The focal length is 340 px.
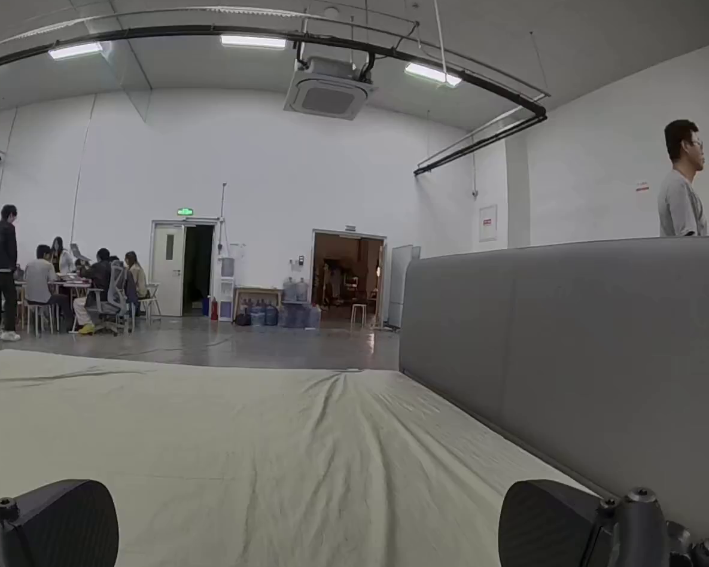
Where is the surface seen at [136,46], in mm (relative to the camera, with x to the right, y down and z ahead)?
(-3430, -4167, 4043)

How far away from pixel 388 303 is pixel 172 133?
5.552 meters

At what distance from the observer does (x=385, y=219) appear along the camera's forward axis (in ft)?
22.825

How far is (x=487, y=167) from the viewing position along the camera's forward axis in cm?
688.0

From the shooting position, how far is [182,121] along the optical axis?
5.605 meters

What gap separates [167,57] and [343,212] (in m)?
4.474

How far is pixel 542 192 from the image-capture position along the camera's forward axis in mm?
5946

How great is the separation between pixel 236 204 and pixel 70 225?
346.3cm

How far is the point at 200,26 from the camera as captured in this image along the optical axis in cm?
284.1

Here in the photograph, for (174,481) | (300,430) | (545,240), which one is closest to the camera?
(174,481)

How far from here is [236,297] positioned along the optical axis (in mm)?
6148

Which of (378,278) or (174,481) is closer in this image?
(174,481)

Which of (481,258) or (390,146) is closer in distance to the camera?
(481,258)

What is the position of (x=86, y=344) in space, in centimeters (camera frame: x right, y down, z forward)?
(-317.8, 67.1, 314.8)

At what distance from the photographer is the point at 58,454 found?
43.8cm

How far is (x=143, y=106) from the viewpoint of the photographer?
5.238 metres

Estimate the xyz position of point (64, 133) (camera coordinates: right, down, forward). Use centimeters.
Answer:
(-569.5, -331.2, 477.2)

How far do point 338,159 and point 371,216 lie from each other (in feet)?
4.319

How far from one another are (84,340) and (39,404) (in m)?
3.785

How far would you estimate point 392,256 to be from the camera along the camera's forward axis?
22.918 ft

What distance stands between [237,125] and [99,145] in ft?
9.323

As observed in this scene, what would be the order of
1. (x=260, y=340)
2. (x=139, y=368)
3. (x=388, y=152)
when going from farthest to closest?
1. (x=388, y=152)
2. (x=260, y=340)
3. (x=139, y=368)

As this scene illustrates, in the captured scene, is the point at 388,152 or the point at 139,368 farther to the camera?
the point at 388,152
